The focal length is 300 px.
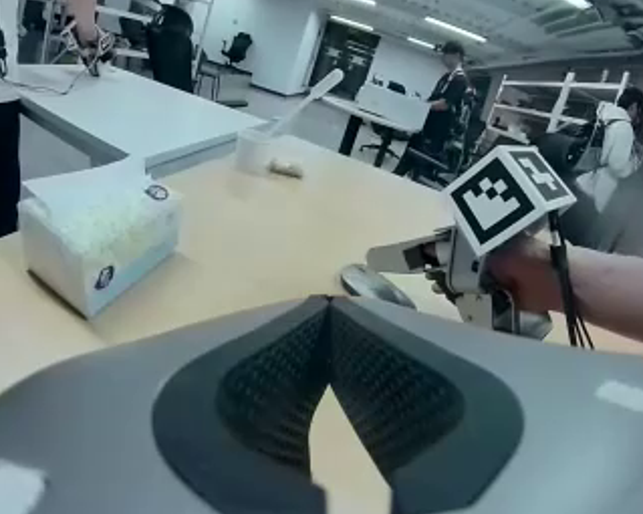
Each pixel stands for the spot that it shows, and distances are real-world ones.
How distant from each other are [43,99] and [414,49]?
16.821 feet

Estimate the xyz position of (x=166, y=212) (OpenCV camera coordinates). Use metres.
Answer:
(-0.151, -0.036, 0.278)

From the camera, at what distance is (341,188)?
67.4 cm

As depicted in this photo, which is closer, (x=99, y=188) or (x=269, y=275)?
(x=99, y=188)

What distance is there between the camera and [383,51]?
4.131 meters

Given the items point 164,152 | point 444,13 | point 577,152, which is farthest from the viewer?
point 444,13

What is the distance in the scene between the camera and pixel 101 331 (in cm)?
23.0

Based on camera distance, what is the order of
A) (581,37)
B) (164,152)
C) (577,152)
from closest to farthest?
(164,152) < (577,152) < (581,37)

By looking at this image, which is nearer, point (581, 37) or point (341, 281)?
point (341, 281)

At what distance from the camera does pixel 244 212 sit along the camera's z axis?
0.459 metres

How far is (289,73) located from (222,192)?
4.775m

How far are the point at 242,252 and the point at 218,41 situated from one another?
556.4cm

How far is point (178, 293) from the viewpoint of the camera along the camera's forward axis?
295mm

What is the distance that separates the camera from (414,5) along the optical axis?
352.8 centimetres

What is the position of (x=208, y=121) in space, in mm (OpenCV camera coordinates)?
(-315, -353, 742)

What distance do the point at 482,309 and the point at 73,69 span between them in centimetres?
132.5

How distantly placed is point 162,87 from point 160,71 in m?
0.686

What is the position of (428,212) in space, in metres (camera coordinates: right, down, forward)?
(0.257, -0.098, 0.711)

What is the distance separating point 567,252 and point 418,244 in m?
0.130

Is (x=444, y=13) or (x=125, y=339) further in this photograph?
(x=444, y=13)

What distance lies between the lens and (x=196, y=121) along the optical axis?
717 mm

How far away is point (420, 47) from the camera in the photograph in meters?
3.993

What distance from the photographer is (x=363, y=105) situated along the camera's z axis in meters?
2.388
